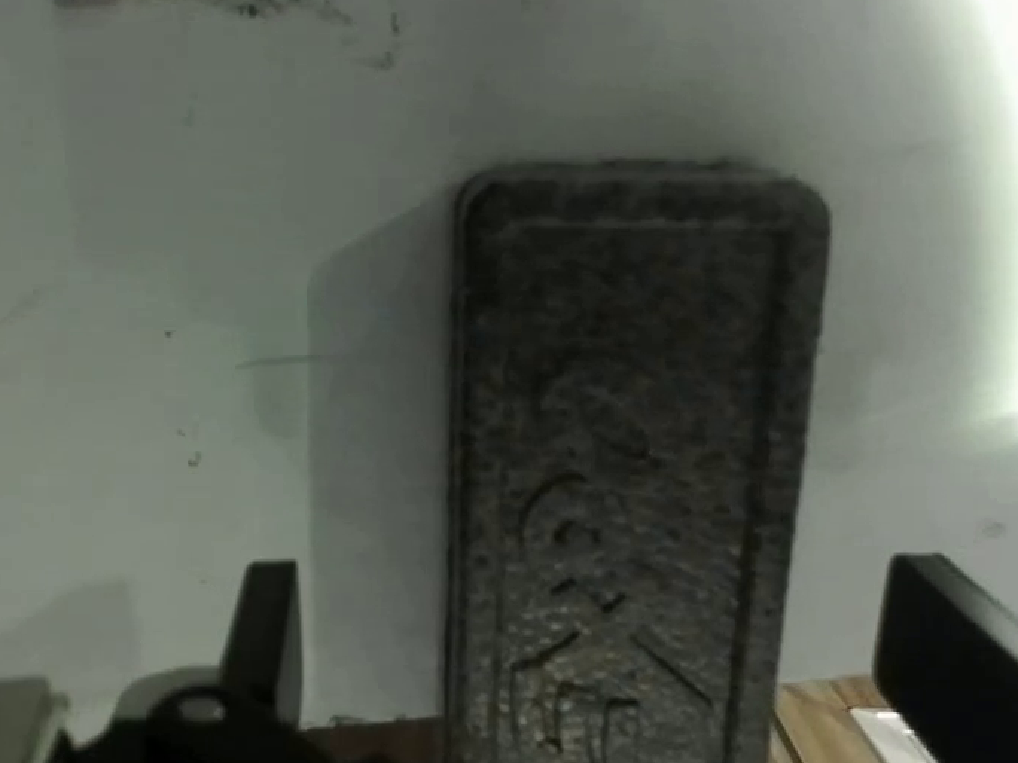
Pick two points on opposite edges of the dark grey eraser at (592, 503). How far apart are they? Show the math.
Actual size ≈ 5.5 cm
Edge pixels: (448, 496), (796, 513)
Size in the image = √((796 - 448)² + (513 - 496)²) = 348 px
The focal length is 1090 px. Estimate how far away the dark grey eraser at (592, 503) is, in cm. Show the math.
Distance from the camera = focal length × actual size / size in the image = 1090 × 5.5 / 348 = 17.2 cm
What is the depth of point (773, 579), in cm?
17.3
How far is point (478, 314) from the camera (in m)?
0.168
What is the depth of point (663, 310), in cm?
16.6
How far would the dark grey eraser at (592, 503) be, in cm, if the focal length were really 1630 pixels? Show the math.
Distance from the camera = focal length × actual size / size in the image = 1630 × 5.5 / 348 = 25.8 cm
